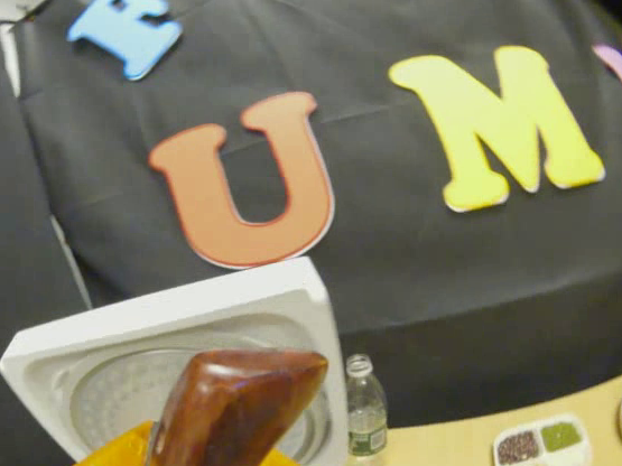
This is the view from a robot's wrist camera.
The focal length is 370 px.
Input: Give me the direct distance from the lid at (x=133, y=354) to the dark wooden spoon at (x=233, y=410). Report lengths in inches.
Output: Roughly 6.6 in
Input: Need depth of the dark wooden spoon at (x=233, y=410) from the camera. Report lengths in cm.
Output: Roughly 5.5 cm
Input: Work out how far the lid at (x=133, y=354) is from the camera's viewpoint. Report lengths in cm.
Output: Roughly 18.7 cm
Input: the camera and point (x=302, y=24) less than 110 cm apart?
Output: Yes
